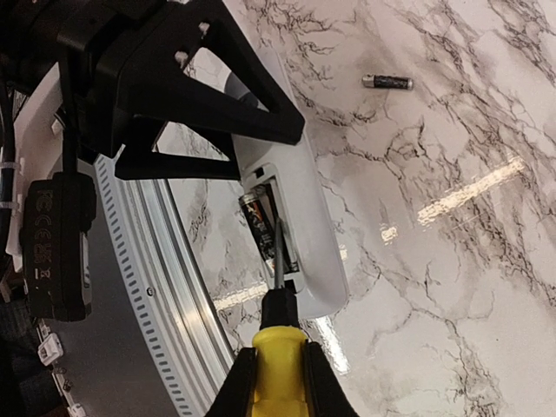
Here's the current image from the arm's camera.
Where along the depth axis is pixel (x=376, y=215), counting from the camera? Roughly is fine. 23 cm
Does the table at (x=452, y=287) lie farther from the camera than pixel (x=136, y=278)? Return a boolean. false
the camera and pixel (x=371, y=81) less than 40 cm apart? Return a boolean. true
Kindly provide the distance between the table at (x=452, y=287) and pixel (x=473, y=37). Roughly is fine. 21 cm
